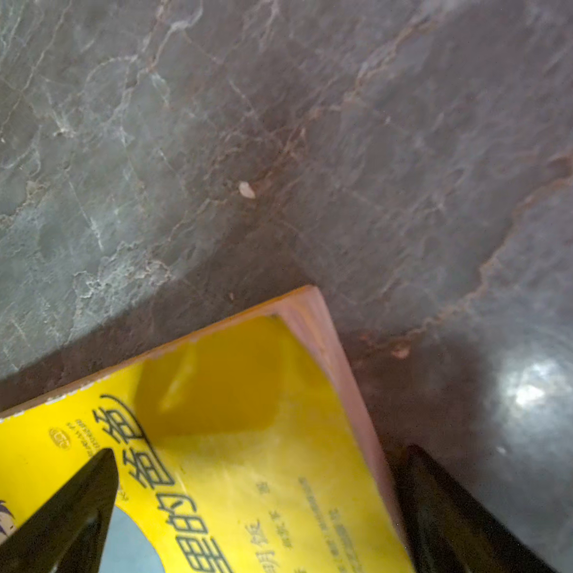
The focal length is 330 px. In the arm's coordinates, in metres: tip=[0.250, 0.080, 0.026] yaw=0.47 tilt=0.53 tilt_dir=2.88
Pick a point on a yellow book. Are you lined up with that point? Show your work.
Yellow book: at (247, 498)
Where the gripper would land: (249, 470)
Error right in the image ~ -0.001 m
Error up in the image ~ -0.008 m
Image right, in the arm's axes = (cos(yaw), sin(yaw)) = (cos(0.47), sin(0.47)) = (0.892, 0.453)
Image up, in the arm's axes = (-sin(yaw), cos(yaw)) = (-0.453, 0.892)
Move = error right * image right + error up * image up = -0.001 * (0.892, 0.453) + (-0.008) * (-0.453, 0.892) = (0.003, -0.008) m
New position = tip + move = (0.250, 0.080) + (0.003, -0.008) = (0.253, 0.072) m
Length of the move = sqrt(0.003**2 + (-0.008)**2) = 0.009 m
Lined up (within 0.02 m)? 0.009 < 0.02, so yes
